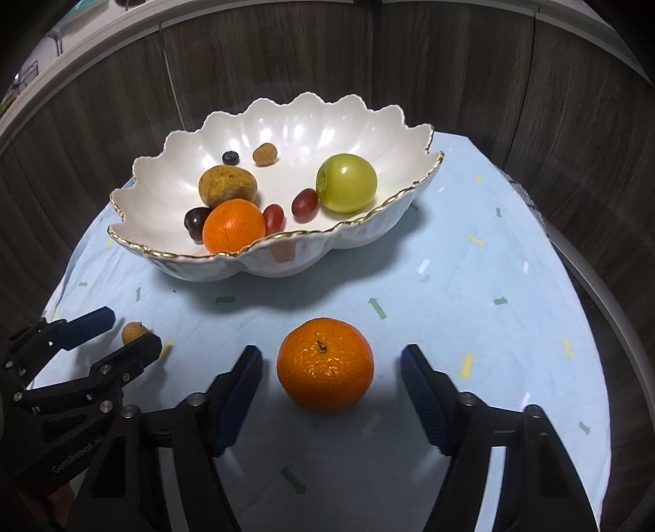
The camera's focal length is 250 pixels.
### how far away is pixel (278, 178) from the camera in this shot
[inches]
approx. 9.4 inches

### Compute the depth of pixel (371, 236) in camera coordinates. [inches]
approx. 5.6 inches

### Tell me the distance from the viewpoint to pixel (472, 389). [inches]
approx. 4.6 inches

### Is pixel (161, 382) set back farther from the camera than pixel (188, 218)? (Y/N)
N

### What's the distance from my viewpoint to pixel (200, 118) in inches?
approx. 14.7 inches

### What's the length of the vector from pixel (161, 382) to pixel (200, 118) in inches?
approx. 19.0 inches

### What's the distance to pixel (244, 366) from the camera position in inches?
approx. 3.8 inches

